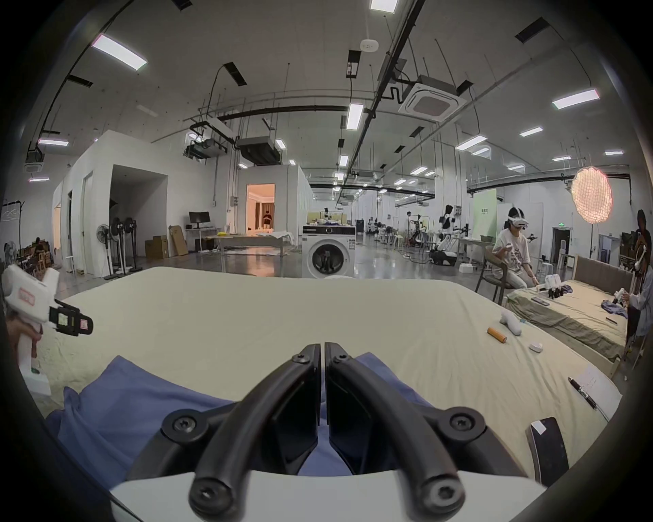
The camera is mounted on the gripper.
far object the surface at (408, 149) vs the surface at (451, 134) = The surface at (408, 149).
the surface at (428, 189) depth (from camera) = 7.78 m.
the surface at (253, 239) z-depth = 1.95 m.
the surface at (315, 336) → the surface at (408, 149) length = 10.20 m.
the surface at (315, 336) depth = 0.47 m.
